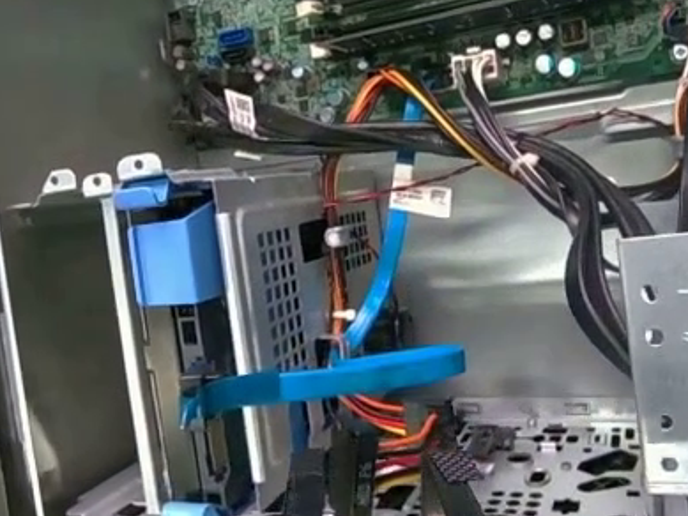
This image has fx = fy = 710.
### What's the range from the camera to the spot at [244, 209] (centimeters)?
23.7 centimeters

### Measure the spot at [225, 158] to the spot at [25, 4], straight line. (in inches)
5.4 inches

